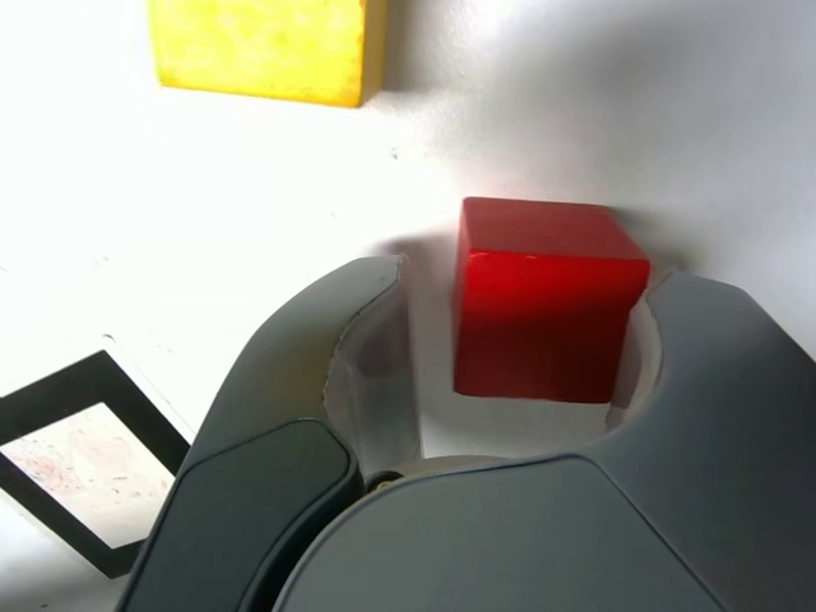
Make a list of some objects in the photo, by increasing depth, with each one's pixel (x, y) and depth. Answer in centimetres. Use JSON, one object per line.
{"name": "yellow block", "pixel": [319, 51], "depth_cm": 9.4}
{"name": "black square frame", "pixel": [94, 379], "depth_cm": 18.6}

